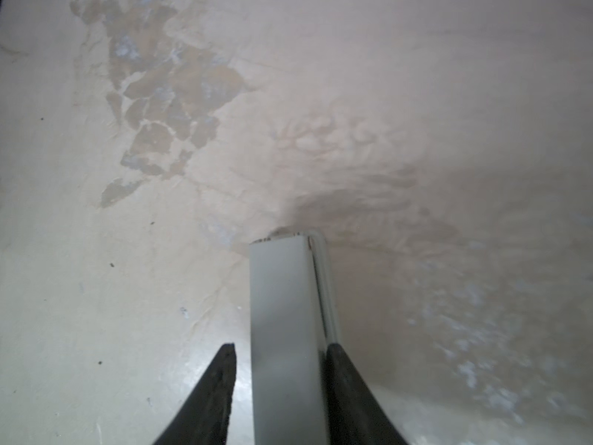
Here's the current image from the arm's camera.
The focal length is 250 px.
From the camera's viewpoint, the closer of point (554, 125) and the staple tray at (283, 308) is the staple tray at (283, 308).
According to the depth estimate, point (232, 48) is 14.1 centimetres from the camera.
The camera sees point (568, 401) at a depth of 10.4 centimetres.
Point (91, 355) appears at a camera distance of 15.0 centimetres.
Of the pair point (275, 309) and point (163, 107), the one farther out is point (163, 107).
